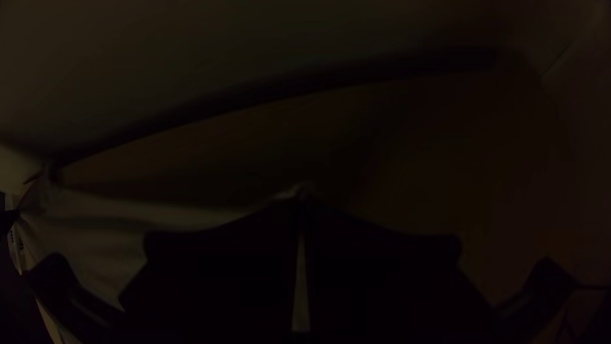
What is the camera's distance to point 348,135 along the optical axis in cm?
15.5

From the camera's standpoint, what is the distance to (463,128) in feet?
0.480

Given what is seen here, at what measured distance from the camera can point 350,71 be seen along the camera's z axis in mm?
187

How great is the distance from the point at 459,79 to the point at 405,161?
0.098 m

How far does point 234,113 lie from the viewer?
168 mm

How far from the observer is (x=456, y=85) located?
0.498 feet

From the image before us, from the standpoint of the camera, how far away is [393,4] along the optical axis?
0.124 metres

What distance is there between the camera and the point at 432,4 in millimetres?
120

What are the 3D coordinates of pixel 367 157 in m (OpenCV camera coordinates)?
(0.043, -0.009, 0.151)

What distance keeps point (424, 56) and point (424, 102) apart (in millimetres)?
68

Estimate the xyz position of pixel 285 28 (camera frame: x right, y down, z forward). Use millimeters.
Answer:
(-14, -102, 137)

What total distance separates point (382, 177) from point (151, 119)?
23.8cm

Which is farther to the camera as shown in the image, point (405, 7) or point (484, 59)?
point (484, 59)

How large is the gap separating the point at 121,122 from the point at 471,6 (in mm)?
385

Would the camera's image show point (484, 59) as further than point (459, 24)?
Yes

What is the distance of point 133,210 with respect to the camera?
5.42 inches

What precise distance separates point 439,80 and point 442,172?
7.9 centimetres

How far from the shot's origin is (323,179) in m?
0.152

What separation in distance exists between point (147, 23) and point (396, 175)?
200mm

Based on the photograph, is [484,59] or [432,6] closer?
[432,6]

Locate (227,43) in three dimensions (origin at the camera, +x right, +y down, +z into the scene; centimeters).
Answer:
(-5.8, -9.3, 13.8)
